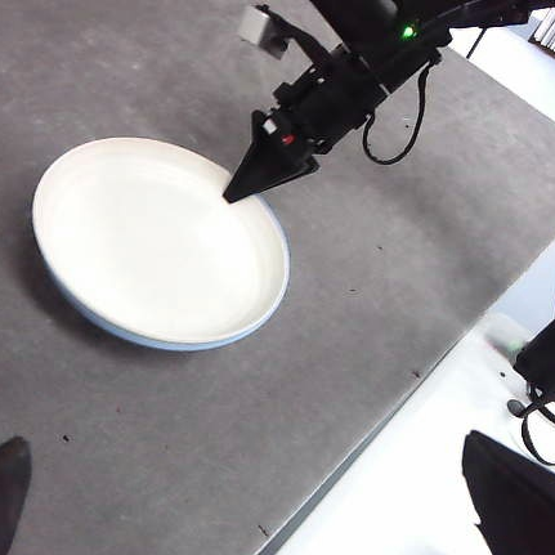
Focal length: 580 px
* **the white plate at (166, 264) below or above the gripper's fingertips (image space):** above
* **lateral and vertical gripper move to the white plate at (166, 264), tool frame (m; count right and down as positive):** [-0.074, 0.072]
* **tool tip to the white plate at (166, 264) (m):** 0.403
